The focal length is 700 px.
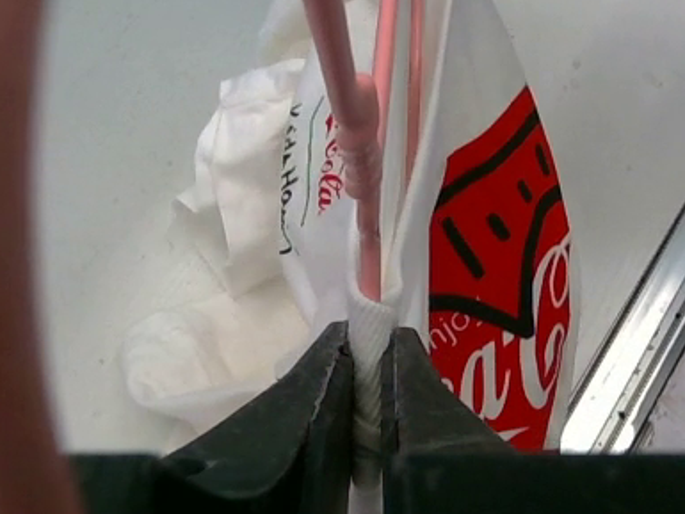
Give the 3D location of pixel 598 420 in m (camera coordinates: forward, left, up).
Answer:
(0.393, -0.149, -0.095)

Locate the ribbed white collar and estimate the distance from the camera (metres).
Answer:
(369, 345), 0.132 metres

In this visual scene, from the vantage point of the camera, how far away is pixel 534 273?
1.073ft

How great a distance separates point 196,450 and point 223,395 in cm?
31.8

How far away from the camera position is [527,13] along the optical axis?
47.7 cm

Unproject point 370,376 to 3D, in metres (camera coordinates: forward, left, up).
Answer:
(0.130, -0.005, -0.022)

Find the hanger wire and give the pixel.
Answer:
(354, 132)

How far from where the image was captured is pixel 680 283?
1.353 ft

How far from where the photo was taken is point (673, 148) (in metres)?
0.438

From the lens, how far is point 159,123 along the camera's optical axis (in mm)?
476

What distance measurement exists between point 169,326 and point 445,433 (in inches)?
13.52

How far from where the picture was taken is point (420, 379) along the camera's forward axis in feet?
0.358

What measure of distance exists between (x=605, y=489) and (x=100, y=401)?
16.81 inches

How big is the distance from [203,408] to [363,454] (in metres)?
0.280

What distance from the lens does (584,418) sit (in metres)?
0.394

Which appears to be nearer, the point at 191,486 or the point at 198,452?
the point at 191,486

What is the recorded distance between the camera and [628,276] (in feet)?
1.363

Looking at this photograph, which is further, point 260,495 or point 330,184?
point 330,184

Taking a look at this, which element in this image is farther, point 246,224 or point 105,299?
point 105,299
